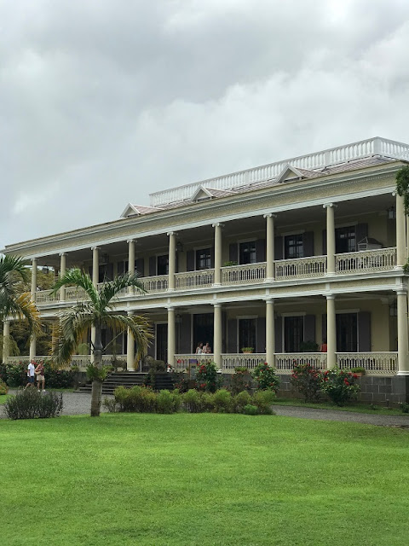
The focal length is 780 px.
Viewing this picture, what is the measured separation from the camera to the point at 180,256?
117ft

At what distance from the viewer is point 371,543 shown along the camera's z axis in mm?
6969

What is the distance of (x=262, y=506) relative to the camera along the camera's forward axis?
8414 mm

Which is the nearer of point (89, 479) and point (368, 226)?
point (89, 479)

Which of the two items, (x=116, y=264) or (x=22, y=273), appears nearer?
(x=22, y=273)

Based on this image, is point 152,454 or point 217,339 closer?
point 152,454

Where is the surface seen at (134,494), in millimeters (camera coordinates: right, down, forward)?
(-815, 2562, 9039)

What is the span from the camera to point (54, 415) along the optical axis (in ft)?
62.5

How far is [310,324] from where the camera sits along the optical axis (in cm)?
2984

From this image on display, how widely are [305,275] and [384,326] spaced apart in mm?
3298

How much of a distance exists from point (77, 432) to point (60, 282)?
503cm

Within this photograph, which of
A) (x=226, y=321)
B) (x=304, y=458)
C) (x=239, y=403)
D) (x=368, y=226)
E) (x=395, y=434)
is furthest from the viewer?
(x=226, y=321)

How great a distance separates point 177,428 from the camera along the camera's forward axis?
1622 cm

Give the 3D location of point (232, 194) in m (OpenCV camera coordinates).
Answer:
(1.05, -2.95, 29.47)

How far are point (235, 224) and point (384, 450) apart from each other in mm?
18813

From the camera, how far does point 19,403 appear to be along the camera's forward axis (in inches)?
726

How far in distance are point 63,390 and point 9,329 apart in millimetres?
11257

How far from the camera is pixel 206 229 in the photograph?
1264 inches

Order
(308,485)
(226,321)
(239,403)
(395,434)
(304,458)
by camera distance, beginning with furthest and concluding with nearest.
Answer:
(226,321), (239,403), (395,434), (304,458), (308,485)

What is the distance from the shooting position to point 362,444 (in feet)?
45.8

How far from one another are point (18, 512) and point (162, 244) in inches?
1120

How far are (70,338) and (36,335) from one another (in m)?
8.15

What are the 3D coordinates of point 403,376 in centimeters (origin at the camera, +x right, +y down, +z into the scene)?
(603, 314, 2366)
